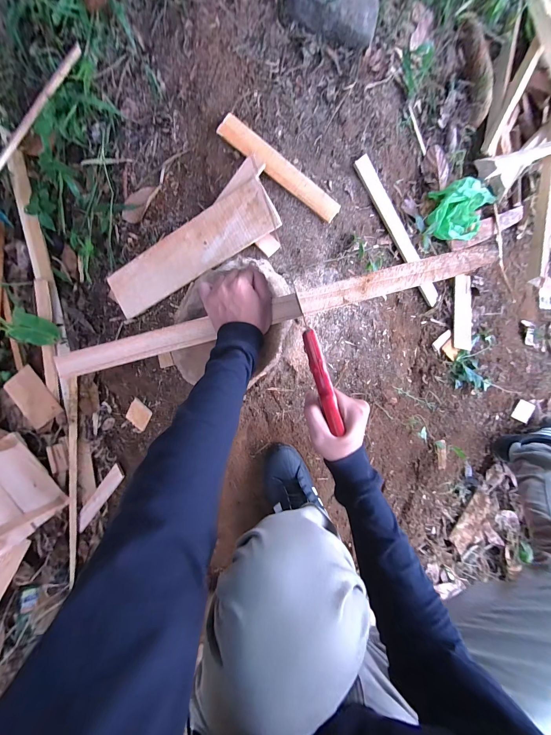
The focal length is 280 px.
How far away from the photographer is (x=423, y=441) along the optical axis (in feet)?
2.41

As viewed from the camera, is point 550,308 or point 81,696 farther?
point 550,308

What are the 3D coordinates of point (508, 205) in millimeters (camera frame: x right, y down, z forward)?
(687, -476, 834)

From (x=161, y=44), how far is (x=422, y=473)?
3.583ft

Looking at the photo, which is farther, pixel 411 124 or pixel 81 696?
pixel 411 124

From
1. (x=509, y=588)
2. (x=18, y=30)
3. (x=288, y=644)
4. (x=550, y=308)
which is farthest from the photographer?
(x=550, y=308)

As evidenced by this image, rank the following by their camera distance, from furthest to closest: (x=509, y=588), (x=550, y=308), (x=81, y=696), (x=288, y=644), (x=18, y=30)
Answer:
(x=550, y=308)
(x=18, y=30)
(x=509, y=588)
(x=288, y=644)
(x=81, y=696)

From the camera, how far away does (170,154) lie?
1.955 feet

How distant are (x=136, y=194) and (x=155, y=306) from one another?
240mm

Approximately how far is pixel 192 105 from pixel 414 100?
20.62 inches

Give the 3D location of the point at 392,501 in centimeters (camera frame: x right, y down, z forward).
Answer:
(29.5, 33.7, 71.2)

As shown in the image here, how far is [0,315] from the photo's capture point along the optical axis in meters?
0.80

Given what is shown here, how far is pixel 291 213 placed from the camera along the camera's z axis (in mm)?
596

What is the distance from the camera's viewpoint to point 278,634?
180 mm

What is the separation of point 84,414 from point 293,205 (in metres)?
0.72

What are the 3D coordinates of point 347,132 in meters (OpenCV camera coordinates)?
(0.154, -0.500, 0.602)

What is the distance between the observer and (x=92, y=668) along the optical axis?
0.447ft

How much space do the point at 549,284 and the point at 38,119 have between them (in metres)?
1.45

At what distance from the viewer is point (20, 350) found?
2.561 ft

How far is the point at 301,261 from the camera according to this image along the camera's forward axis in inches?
23.38

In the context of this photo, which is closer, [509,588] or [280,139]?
[509,588]

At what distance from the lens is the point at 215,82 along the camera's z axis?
55.8 cm

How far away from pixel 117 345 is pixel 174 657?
0.39 metres
